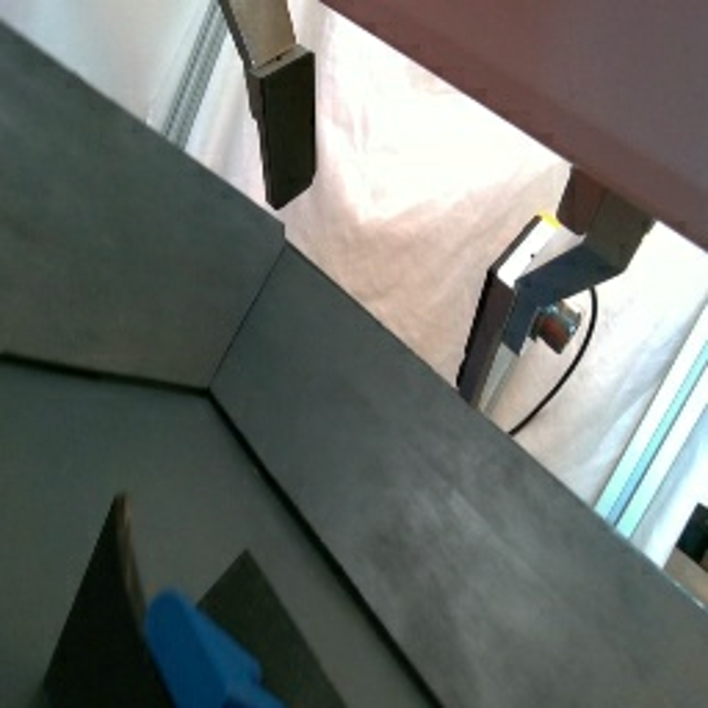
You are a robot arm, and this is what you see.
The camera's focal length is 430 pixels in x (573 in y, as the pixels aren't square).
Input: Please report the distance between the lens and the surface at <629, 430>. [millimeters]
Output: 472 millimeters.
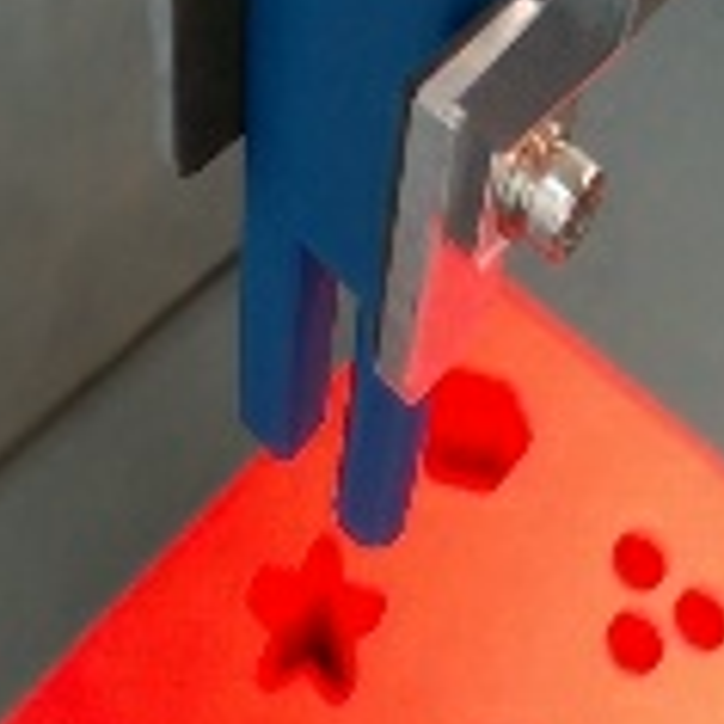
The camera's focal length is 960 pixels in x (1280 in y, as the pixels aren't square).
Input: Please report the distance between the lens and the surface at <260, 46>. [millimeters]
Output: 147 millimeters.
